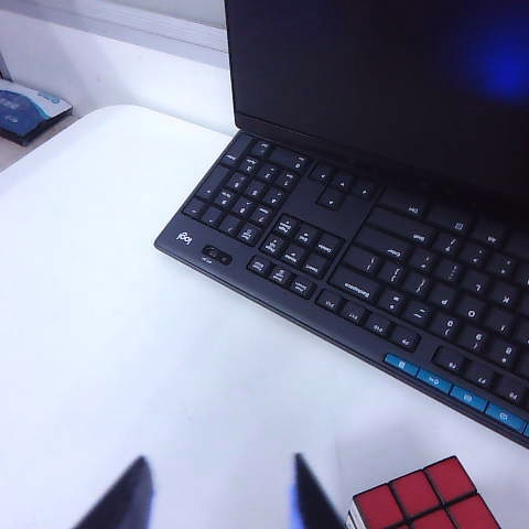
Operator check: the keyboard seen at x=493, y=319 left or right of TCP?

Right

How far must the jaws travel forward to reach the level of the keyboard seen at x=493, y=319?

Roughly 210 millimetres

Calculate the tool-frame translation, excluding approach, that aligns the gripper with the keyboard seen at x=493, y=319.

Right by 154 millimetres; down by 127 millimetres

